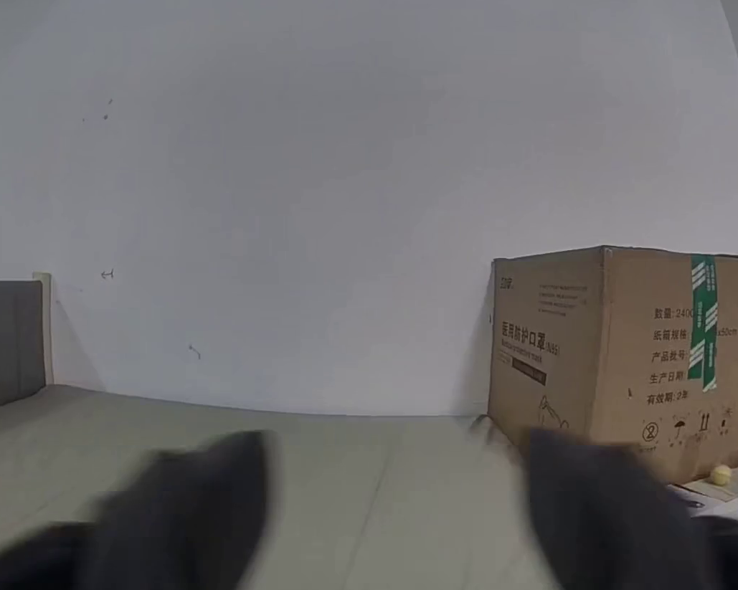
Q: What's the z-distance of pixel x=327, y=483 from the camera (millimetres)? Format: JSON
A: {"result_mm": 765}
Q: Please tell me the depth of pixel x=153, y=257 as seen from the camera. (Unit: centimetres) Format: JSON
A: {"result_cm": 119.1}
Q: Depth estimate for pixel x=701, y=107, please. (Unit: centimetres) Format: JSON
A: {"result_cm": 126.5}
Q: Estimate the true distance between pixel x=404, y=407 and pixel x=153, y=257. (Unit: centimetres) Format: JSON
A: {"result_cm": 92.3}
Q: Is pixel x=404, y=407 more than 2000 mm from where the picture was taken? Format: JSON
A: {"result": false}
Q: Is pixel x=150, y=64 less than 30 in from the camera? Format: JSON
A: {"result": false}
